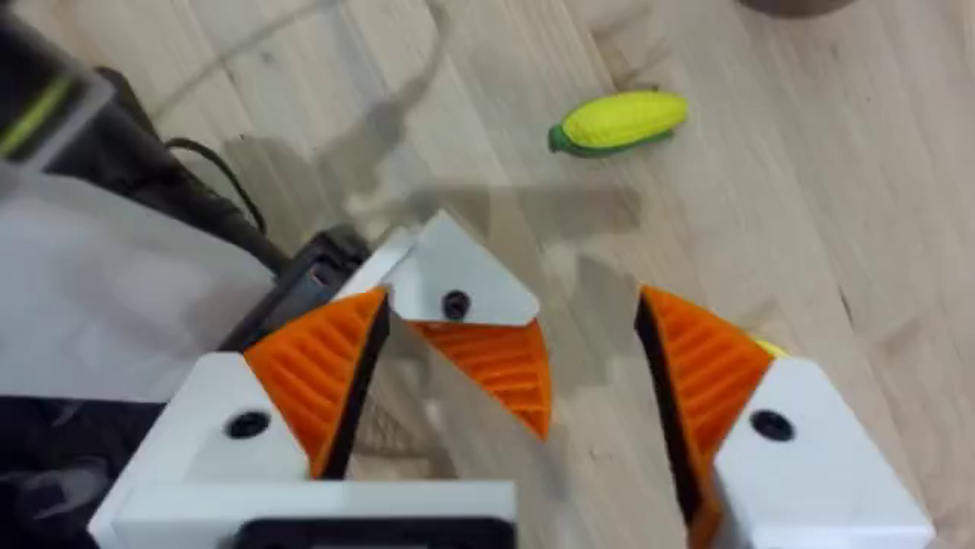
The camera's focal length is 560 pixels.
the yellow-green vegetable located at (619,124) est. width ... 3.5 cm
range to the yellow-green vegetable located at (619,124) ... 34.8 cm
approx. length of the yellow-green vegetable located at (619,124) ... 9.1 cm
